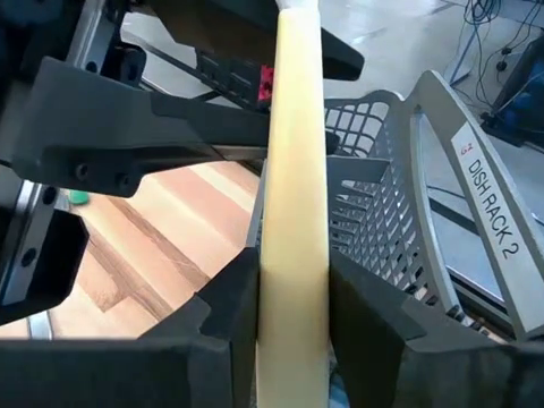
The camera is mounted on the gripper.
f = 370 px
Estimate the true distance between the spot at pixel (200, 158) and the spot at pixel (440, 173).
178.1 centimetres
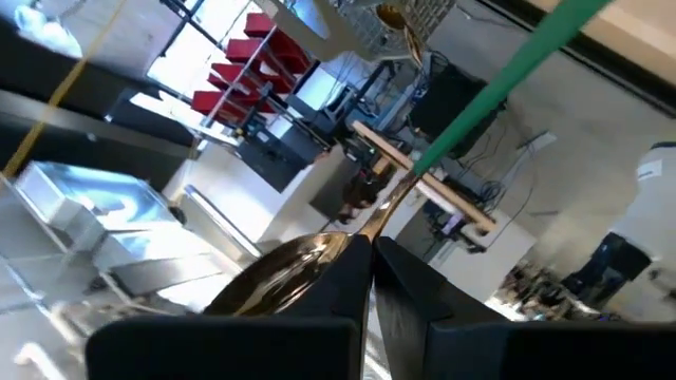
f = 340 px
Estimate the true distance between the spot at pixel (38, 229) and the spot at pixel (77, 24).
172.4 centimetres
